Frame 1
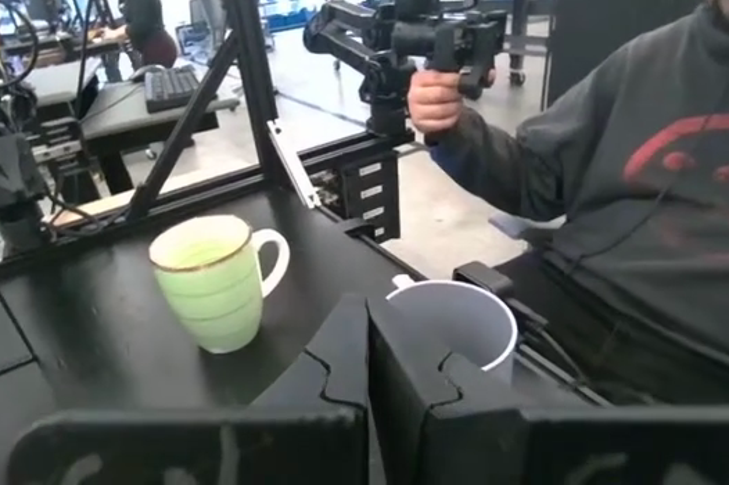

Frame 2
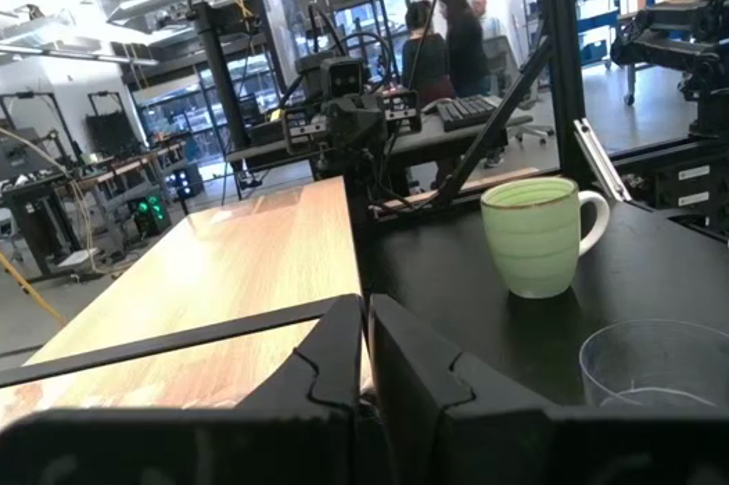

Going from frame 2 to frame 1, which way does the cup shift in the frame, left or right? left
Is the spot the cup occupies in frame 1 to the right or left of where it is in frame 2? left
